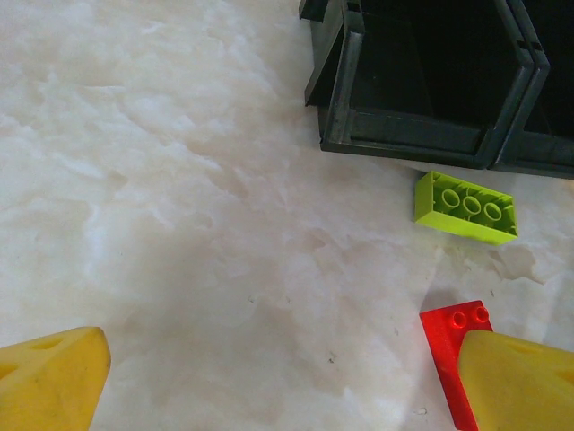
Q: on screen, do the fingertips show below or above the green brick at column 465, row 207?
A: below
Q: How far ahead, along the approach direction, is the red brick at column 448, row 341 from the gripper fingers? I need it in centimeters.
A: 7.3 centimetres
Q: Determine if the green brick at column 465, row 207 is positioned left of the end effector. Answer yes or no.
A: no
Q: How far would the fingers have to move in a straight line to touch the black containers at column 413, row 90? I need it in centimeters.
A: 26.4 centimetres
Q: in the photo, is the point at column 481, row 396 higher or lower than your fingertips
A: lower
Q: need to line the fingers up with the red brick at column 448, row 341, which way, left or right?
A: right
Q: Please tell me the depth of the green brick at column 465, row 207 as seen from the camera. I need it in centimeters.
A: 22.8 centimetres
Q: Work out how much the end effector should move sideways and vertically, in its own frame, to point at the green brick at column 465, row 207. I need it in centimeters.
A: right 11.7 centimetres, down 2.2 centimetres
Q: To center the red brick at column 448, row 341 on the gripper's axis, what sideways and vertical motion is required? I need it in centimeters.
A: right 9.0 centimetres, down 7.2 centimetres
